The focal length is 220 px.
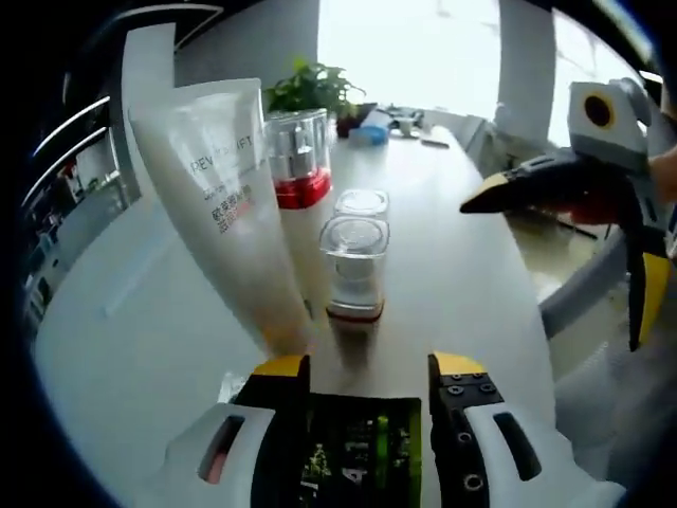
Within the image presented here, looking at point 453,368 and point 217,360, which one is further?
point 217,360

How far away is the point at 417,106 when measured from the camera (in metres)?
1.66

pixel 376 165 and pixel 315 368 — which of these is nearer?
pixel 315 368

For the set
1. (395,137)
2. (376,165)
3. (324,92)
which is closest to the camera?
(376,165)

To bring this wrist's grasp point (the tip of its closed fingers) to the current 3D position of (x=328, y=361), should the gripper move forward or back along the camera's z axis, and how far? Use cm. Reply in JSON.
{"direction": "forward", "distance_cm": 4.2}

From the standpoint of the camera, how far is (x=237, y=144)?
2.54 inches

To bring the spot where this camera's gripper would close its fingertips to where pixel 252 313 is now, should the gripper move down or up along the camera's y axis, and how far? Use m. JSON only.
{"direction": "up", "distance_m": 0.027}

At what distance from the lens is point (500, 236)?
0.30 m

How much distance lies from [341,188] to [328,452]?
1.333ft

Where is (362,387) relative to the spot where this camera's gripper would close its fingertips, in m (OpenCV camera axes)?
(0.004, 0.046, 0.026)

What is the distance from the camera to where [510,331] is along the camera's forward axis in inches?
7.08

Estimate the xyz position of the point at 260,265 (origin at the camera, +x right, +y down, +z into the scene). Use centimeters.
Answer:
(-4.1, 0.2, 8.6)

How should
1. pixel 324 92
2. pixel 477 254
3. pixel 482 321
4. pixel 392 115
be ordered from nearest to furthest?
pixel 482 321
pixel 477 254
pixel 324 92
pixel 392 115

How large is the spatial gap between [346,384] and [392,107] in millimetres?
1539

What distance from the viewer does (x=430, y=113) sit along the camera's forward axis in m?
1.63

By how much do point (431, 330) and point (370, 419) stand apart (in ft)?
0.31

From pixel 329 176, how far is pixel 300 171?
0.075ft

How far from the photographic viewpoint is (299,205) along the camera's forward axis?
11.2 cm

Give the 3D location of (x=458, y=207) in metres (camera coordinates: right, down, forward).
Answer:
(0.174, -0.093, 0.365)

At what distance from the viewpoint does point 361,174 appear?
0.48 meters

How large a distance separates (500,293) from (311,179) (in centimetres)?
22.8

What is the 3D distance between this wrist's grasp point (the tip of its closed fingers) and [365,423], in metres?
0.06

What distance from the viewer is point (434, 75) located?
55.65 inches

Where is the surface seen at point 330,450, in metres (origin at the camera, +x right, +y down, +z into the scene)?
(-0.020, 0.128, 0.110)

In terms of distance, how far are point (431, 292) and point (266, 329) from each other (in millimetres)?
170

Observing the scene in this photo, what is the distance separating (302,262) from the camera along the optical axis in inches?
5.16

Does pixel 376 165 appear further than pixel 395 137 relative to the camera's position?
No
